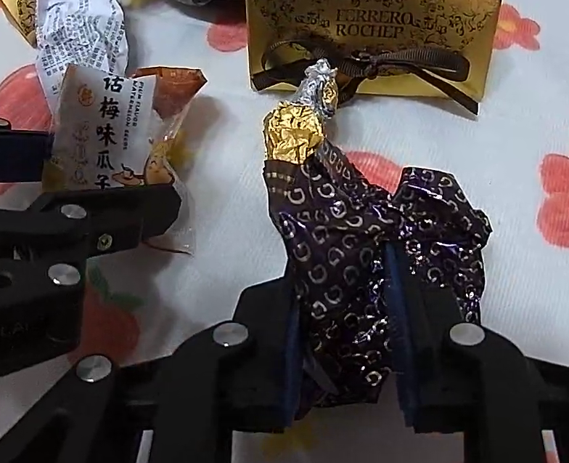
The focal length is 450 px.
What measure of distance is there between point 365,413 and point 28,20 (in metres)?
0.242

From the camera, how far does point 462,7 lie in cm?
13.8

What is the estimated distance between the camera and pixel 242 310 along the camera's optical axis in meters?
0.096

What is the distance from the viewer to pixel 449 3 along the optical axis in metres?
0.137

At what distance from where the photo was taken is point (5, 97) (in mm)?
199

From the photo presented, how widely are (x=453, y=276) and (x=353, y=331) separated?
0.113 feet

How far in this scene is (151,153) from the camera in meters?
0.142

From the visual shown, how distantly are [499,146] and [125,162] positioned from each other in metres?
0.139

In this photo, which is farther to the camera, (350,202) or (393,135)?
(393,135)

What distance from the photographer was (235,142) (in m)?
0.172

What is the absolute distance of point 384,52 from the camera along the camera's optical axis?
157 mm

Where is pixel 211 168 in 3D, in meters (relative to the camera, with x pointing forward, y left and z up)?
(0.169, 0.028, 0.023)

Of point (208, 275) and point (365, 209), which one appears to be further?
point (208, 275)

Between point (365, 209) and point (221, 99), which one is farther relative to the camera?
point (221, 99)

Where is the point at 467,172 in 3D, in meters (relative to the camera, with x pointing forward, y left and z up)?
(0.157, -0.069, 0.021)

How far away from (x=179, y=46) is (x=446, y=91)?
0.408 ft

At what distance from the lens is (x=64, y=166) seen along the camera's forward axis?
142mm
